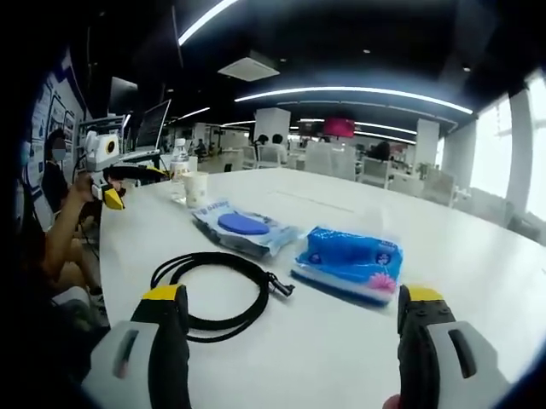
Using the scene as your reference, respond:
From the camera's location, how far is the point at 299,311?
175 millimetres

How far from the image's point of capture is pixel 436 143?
3991 mm

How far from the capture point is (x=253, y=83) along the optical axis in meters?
3.77

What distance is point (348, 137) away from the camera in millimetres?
3265

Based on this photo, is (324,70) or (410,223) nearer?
(410,223)

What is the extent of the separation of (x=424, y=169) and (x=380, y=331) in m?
3.70

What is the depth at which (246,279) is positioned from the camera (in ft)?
0.71

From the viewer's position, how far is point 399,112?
170.16 inches

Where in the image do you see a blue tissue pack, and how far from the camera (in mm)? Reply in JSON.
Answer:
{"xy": [350, 262], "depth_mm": 213}

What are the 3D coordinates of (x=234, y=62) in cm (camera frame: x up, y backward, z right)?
(269.0, -242.6, -106.4)

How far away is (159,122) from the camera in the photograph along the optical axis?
0.60 m

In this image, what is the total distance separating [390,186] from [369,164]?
2.044ft

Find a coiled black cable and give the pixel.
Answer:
[217,290]

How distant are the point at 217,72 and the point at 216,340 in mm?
4177

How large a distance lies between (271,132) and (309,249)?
5.33 m

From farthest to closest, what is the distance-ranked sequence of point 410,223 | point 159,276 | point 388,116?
point 388,116
point 410,223
point 159,276

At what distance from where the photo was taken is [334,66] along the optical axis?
2.68m

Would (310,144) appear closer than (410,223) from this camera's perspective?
No

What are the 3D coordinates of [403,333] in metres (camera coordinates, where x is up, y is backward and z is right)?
(-0.067, -0.065, 0.060)

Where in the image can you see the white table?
(478, 256)
